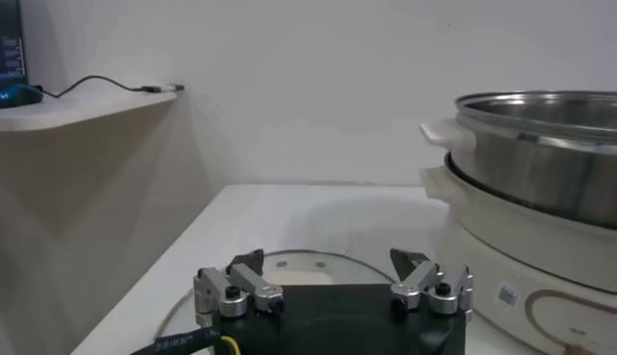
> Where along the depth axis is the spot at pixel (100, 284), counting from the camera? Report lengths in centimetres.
87.9 cm
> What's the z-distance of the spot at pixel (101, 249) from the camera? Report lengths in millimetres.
836 mm
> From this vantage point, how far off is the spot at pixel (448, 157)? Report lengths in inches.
15.0 in
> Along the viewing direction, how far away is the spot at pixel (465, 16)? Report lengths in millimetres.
571 mm
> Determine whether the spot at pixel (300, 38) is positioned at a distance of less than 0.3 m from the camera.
no
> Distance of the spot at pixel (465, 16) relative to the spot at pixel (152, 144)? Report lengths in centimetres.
69.5 cm
